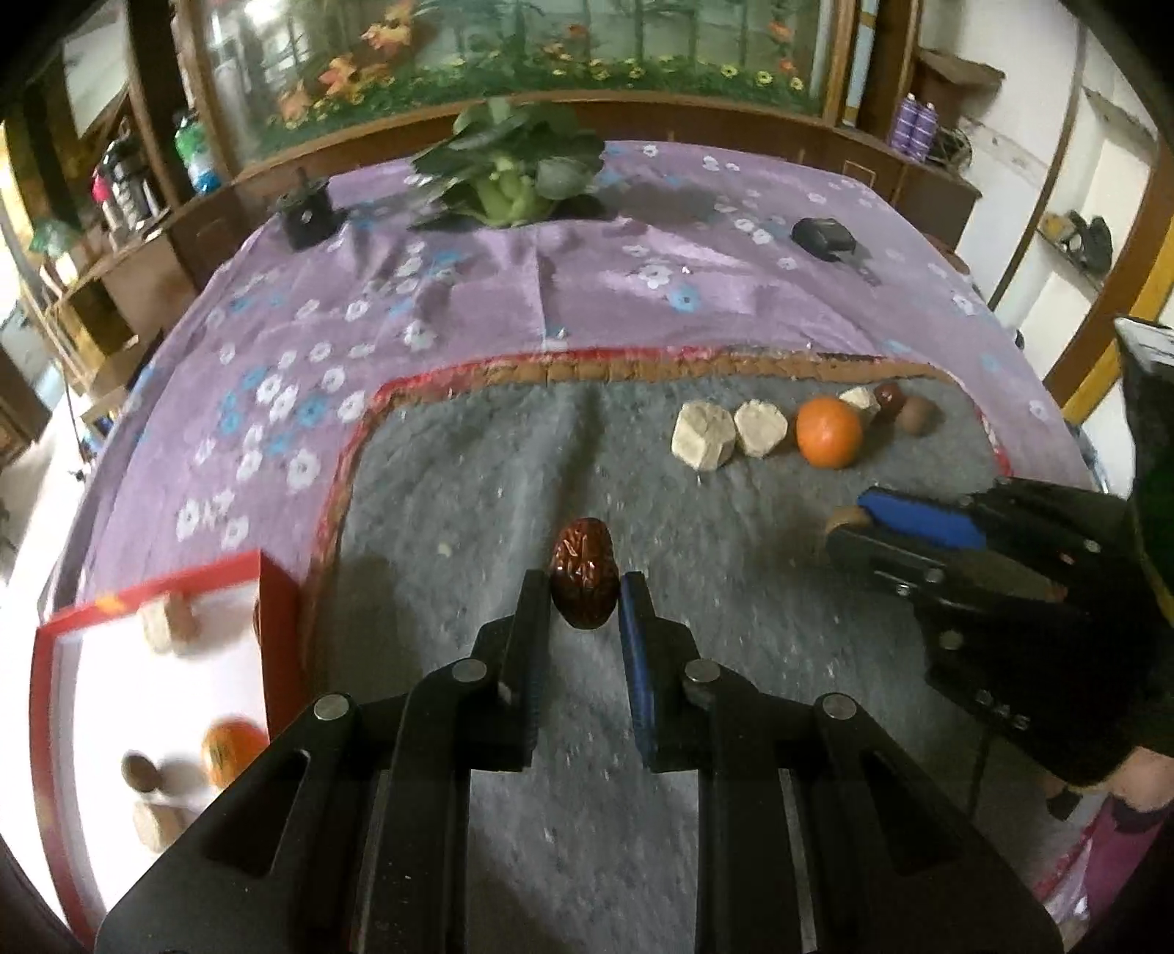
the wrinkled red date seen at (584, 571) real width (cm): 1.8
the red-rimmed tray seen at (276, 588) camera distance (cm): 15.0
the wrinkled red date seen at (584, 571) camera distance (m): 0.118
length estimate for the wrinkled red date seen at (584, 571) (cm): 3.1
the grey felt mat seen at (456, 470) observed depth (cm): 20.0
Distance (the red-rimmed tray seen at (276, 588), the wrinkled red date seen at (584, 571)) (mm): 131
